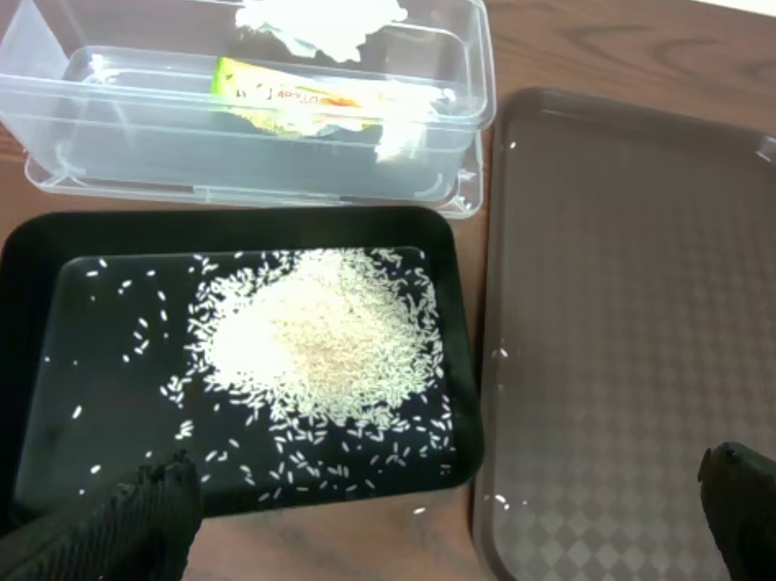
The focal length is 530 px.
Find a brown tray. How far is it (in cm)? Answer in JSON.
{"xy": [670, 341], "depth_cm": 39.8}
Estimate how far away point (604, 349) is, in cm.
38.6
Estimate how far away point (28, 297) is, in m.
0.318
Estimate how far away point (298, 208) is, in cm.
35.3
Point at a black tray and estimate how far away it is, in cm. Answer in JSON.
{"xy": [53, 369], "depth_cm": 31.8}
